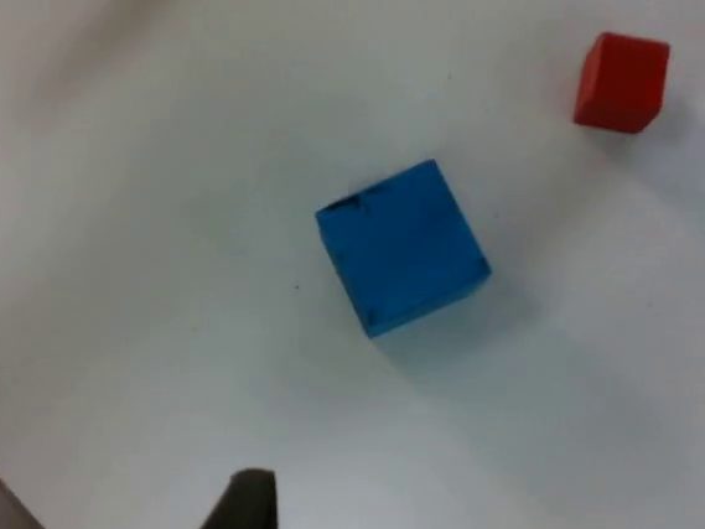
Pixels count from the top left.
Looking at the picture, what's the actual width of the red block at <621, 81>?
3.4 cm, roughly.
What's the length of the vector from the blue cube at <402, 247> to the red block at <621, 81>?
I'd say 11.5 cm.
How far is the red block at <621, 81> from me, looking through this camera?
The depth is 30.1 cm.
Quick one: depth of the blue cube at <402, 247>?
Approximately 27.6 cm.
